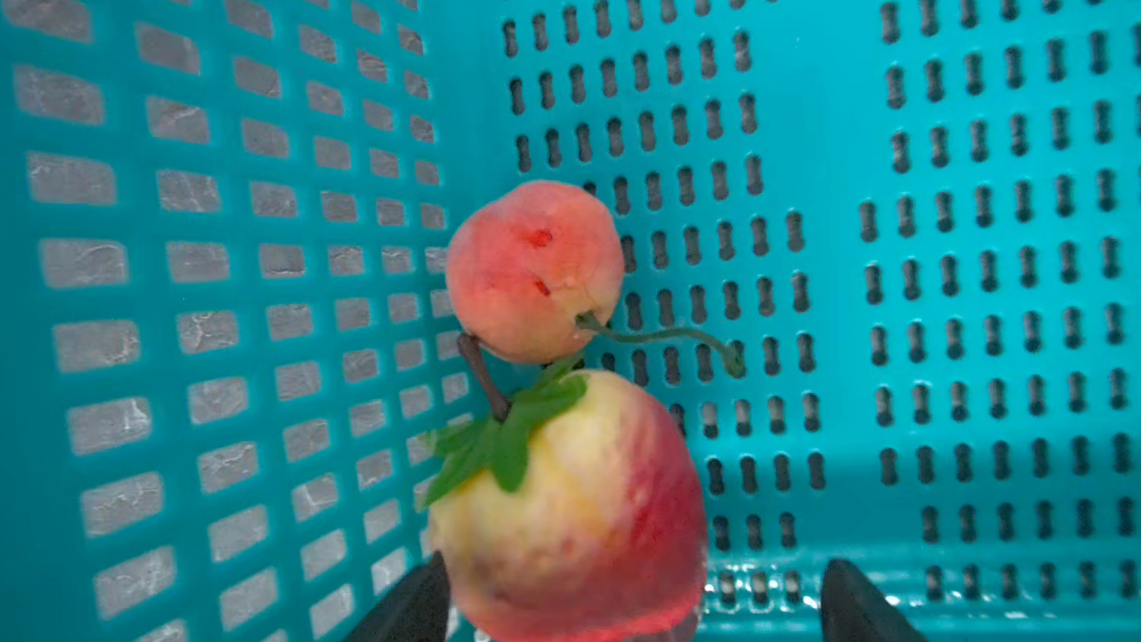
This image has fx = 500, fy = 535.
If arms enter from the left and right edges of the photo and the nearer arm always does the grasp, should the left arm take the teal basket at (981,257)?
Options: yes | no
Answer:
no
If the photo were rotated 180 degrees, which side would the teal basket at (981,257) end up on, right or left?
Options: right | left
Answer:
left
